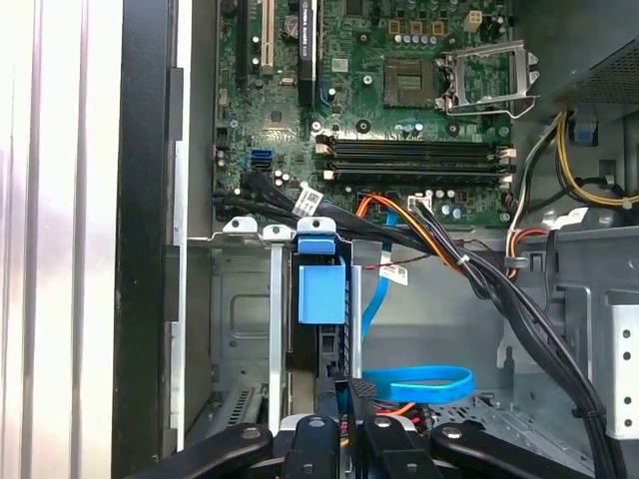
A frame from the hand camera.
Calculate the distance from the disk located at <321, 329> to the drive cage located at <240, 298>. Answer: about 16.1 cm
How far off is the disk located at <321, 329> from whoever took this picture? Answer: about 18.2 cm
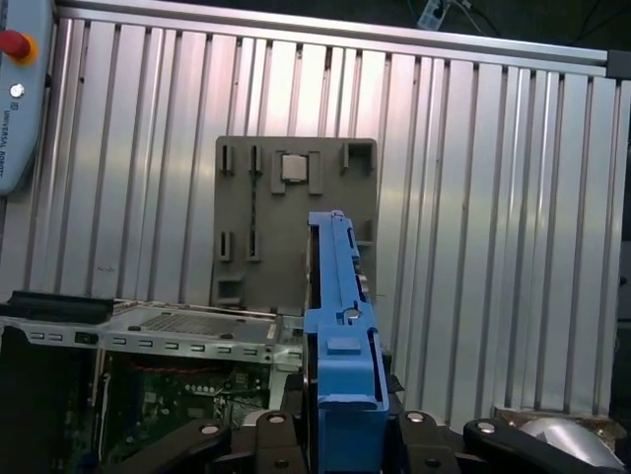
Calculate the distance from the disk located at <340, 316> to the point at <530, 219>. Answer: about 46.1 cm
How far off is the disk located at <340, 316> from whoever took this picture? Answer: about 15.9 cm
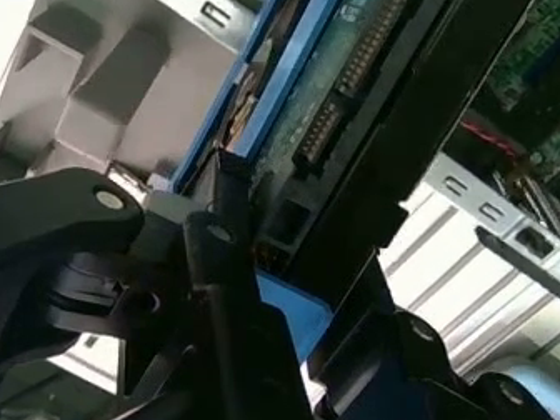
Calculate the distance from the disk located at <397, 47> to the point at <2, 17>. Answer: about 38.8 cm
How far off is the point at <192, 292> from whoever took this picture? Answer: about 10.1 cm
